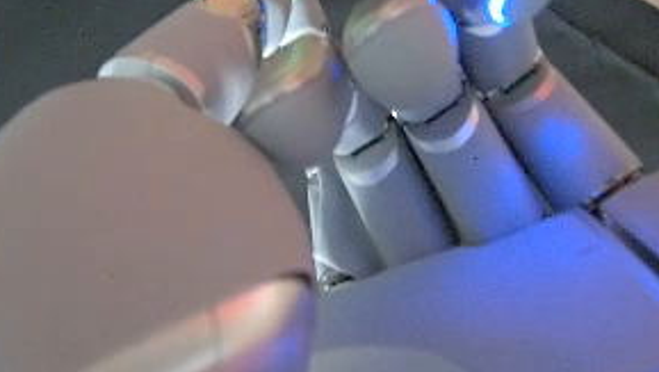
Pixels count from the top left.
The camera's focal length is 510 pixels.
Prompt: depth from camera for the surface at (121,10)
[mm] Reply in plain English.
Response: In camera coordinates, the surface at (121,10) has a depth of 626mm.

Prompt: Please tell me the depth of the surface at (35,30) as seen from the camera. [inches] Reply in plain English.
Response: The range from the camera to the surface at (35,30) is 25.8in.

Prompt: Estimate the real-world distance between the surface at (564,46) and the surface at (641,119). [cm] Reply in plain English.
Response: The surface at (641,119) lies at a distance from the surface at (564,46) of about 11.0cm.

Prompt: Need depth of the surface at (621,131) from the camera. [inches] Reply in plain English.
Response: Looking through the camera, the surface at (621,131) is about 21.2in away.

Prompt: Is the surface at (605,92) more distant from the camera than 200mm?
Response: yes

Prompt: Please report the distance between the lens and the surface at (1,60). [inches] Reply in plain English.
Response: In camera coordinates, the surface at (1,60) has a depth of 26.4in.

